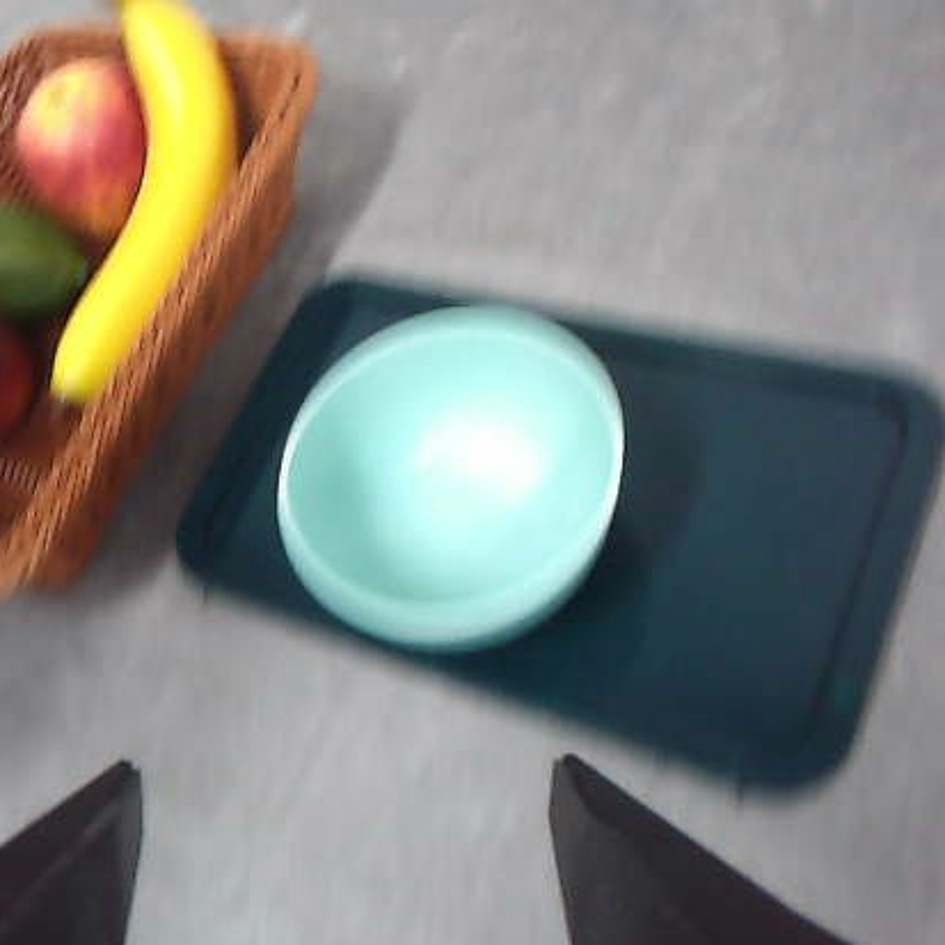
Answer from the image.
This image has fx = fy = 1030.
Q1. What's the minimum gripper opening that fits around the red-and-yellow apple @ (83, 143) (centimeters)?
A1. 6.3 centimeters

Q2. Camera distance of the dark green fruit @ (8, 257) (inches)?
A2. 18.7 inches

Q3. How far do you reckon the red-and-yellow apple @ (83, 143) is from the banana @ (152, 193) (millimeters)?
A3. 42 millimeters

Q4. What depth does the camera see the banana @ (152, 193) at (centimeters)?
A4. 47.1 centimeters

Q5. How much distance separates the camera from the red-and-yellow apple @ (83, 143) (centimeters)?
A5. 47.9 centimeters

